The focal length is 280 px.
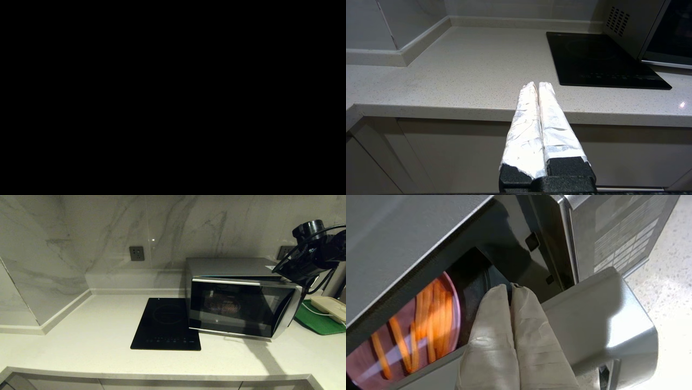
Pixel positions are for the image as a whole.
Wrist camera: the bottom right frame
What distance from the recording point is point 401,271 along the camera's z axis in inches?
5.20

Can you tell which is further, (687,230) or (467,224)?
(687,230)

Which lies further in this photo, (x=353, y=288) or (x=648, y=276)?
(x=648, y=276)

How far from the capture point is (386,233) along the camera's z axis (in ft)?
0.460

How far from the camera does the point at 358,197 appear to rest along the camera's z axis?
0.152 meters

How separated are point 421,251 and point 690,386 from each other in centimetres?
36.0

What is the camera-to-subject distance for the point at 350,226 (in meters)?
0.148

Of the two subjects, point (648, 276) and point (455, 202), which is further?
point (648, 276)

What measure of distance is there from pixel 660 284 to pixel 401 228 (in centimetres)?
35.0

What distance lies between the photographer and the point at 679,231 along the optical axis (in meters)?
0.405

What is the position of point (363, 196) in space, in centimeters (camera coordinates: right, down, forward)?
(-8.8, -5.4, 15.1)

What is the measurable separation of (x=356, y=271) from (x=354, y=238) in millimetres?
20

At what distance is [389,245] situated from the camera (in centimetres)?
13.8

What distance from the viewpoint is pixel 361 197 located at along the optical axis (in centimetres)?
15.1

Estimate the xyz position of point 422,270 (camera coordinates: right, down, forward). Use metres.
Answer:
(-0.049, -0.011, 0.139)

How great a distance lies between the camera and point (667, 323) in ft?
1.241

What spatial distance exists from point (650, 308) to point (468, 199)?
326mm
